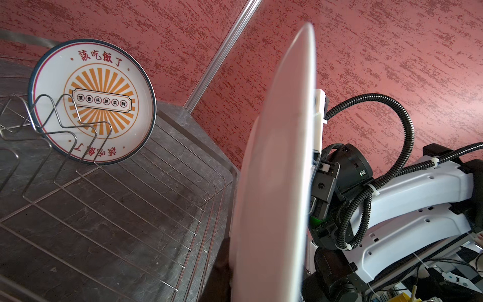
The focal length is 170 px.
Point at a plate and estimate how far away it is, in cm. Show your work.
Position in the image: (86, 68)
Endpoints: (48, 139), (137, 62)
Span in pixels = √((137 − 48)² + (139 − 62)²) = 118 px
Actual span ≈ 17.4 cm
Distance = focal length × actual span / span in pixels = 170 × 17.4 / 118 = 25.1 cm
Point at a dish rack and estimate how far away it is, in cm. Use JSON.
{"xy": [69, 235], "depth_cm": 21.3}
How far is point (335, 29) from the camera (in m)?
0.622
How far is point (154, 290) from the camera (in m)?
0.230
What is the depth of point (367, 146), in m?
0.601
